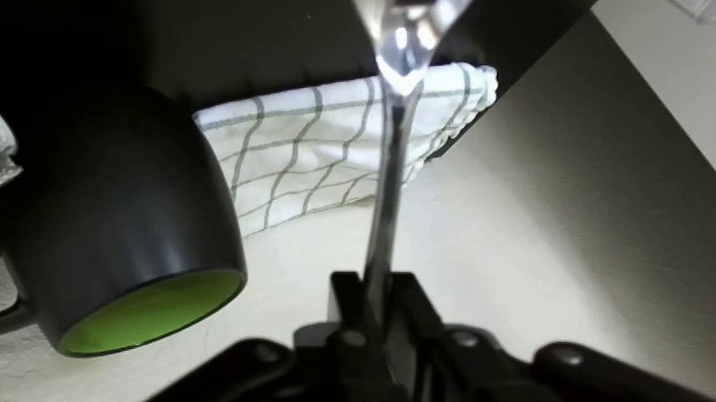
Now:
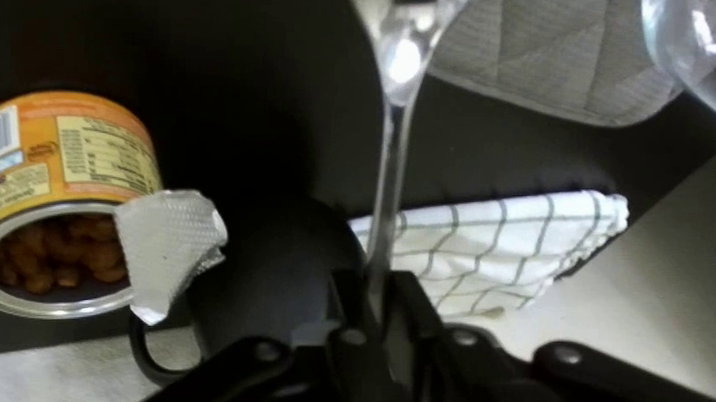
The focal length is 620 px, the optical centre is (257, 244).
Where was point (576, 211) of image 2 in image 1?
[446, 86]
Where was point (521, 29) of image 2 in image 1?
out of view
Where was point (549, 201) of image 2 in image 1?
[419, 76]
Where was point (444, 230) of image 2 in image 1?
[307, 117]
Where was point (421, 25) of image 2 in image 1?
moved
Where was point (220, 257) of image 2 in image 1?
[15, 169]
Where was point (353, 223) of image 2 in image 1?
[200, 115]
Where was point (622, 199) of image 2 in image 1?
[491, 70]
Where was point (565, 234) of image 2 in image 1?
[435, 112]
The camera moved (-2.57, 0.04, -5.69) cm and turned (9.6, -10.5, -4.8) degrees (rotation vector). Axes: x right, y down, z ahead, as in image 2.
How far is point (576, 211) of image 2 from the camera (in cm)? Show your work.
In image 1: (446, 86)
Lens distortion: small
With the camera's turn undone = (446, 86) rotated by (-9.6, 10.5, 4.8) degrees = (581, 207)
Parallax in x = 581 - 576 = 5 px, too small to triangulate
Depth by eye ~ 43.8 cm
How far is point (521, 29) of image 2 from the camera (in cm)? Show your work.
In image 1: out of view, so can't triangulate
Depth by eye ~ 28.6 cm
